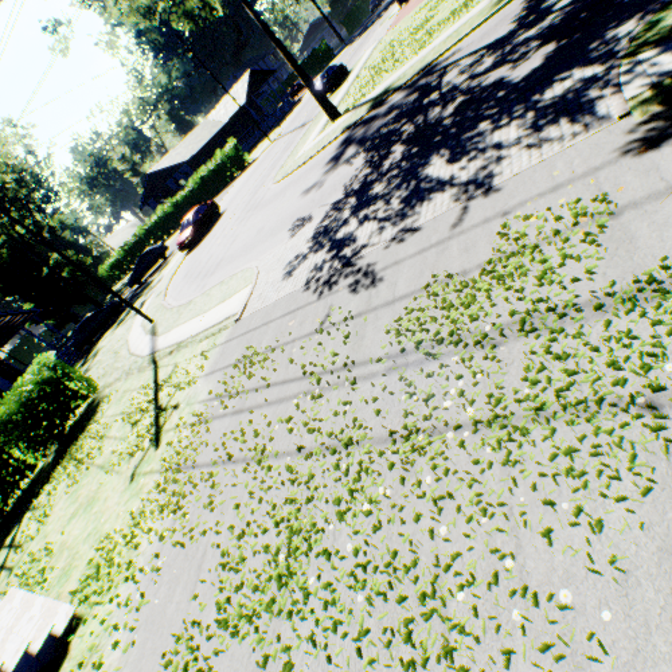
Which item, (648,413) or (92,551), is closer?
(648,413)

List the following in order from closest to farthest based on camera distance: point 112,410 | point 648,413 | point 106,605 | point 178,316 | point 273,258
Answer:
point 648,413
point 106,605
point 273,258
point 112,410
point 178,316

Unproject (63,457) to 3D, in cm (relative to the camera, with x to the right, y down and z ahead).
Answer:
(-997, 439, 1615)

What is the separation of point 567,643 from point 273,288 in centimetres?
1036

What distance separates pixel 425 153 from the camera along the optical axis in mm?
10787

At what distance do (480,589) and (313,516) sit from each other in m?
2.35

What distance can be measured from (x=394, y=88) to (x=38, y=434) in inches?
810

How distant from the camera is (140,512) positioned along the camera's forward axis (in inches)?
347

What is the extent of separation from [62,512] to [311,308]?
9.34 metres

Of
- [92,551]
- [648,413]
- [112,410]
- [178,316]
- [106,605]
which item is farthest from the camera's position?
[178,316]

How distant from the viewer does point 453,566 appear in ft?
12.8

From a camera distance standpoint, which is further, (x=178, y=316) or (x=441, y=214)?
(x=178, y=316)

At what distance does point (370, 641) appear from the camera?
13.0 feet

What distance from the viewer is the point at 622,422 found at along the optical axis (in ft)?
11.8

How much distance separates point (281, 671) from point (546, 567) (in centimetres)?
278

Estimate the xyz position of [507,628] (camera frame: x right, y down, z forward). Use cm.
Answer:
(129, 218, 336)

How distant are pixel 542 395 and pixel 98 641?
7.60 m

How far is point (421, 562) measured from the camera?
163 inches

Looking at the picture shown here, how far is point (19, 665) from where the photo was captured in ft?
23.8

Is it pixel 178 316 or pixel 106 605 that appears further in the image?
pixel 178 316

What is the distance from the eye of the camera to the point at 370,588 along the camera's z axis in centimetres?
431

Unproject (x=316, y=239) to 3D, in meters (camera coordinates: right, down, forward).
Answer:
(-0.56, -2.81, 12.25)

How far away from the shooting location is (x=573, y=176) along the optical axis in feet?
20.2
